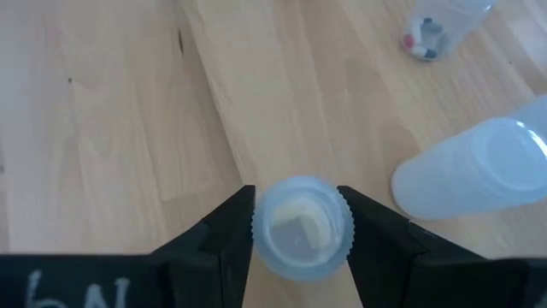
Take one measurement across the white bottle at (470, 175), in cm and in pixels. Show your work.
Real size ≈ 3.2 cm
Edges: (463, 132), (476, 211)
Size in pixels = √((476 − 463)² + (211 − 132)²) = 80 px
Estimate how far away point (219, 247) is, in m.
0.062
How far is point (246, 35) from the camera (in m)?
0.183
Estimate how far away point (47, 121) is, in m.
0.204
